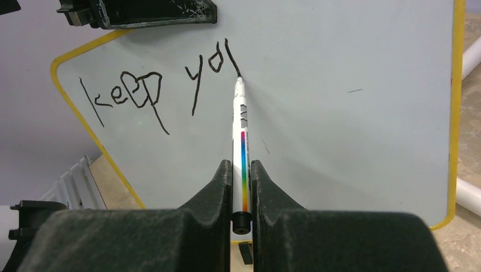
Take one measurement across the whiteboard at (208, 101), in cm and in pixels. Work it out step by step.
Real size ≈ 37.0 cm
Edge pixels: (64, 95), (458, 113)
Size in the image = sqrt((458 - 64)^2 + (113 - 95)^2) = 394 px
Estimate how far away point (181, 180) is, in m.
0.293
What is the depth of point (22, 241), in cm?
29.8
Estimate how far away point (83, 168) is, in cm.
61.2
